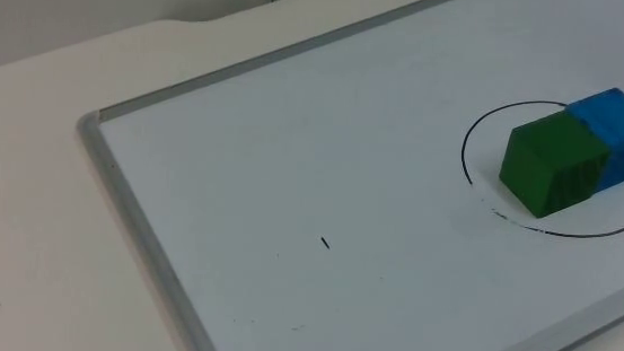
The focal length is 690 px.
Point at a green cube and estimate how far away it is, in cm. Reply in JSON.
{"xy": [554, 161], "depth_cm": 48.1}
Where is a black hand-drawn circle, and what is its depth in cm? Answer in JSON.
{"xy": [538, 102], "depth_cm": 60.4}
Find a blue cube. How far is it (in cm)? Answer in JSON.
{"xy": [614, 116], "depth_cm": 50.7}
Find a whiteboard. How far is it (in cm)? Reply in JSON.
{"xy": [353, 288], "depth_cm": 48.1}
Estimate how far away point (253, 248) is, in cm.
50.9
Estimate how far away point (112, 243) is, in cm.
52.1
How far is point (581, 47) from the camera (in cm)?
65.5
